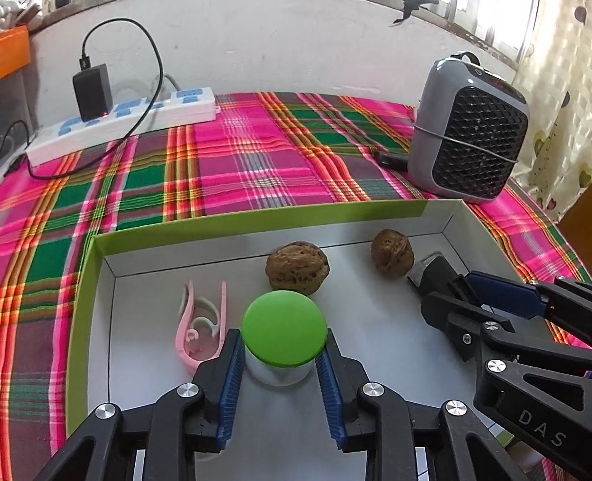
The spot at pixel column 43, row 289 is how far from the camera? No need to be exact.
Answer:
Approx. 12cm.
Compute the depth of the black charger seen at column 92, row 89 in camera coordinates. No need to be exact.
Answer:
Approx. 22cm.
Guess how far the plaid tablecloth seen at column 234, row 162 is from the lens. No need to be exact.
Answer:
Approx. 23cm.
Tell me which of the green-lidded jar seen at column 284, row 327 and the spot at pixel column 328, row 69 sits nearer to the lens.
Answer:
The green-lidded jar seen at column 284, row 327.
What's the range from the camera to the spot at pixel column 383, row 390? No need to be exact.
Answer:
Approx. 7cm.
Estimate the camera's range to the spot at pixel column 470, row 213. No need to be exact.
Answer:
Approx. 17cm.
